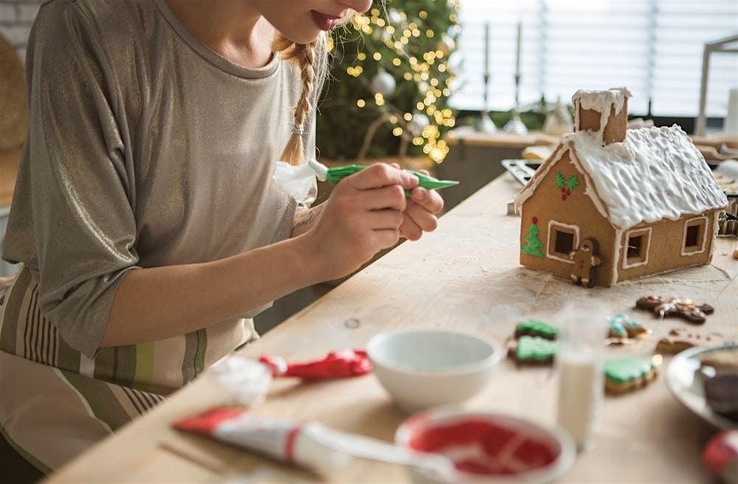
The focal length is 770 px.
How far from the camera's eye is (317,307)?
102cm

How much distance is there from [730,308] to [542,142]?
1469 mm

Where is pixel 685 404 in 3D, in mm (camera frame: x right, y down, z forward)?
(285, 146, 691)

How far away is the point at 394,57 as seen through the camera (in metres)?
2.99

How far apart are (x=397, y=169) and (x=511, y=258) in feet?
1.14

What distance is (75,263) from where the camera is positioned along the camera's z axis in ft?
3.19

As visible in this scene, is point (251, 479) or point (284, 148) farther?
point (284, 148)

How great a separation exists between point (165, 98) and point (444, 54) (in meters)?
2.18

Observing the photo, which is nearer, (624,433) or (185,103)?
(624,433)

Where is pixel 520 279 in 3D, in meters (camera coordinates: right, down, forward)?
(0.23, 0.06, 1.16)

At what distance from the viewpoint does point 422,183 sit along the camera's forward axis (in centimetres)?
107

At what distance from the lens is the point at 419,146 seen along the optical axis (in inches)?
122

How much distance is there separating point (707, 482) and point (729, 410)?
3.5 inches

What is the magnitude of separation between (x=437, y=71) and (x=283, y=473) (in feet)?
8.94

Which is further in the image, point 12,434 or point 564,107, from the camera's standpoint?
point 564,107

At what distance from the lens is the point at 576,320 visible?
63 centimetres

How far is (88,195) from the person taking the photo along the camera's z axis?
992 millimetres

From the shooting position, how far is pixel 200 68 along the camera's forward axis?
115 centimetres

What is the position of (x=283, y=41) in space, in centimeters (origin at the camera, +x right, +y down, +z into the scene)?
(-14, -34, 130)

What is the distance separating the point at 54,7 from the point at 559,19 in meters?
2.66

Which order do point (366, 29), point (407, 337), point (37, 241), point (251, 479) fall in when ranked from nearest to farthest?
point (251, 479) → point (407, 337) → point (37, 241) → point (366, 29)

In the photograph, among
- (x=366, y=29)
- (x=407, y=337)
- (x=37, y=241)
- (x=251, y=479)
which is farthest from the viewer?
(x=366, y=29)

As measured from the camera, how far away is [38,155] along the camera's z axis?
1022 mm
